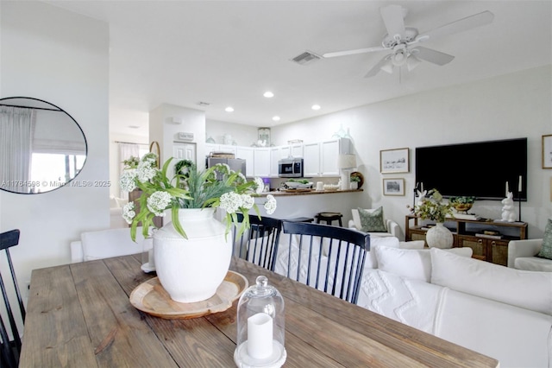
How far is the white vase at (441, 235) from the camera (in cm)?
303.9
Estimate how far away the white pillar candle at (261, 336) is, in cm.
71.4
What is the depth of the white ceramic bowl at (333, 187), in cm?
580.3
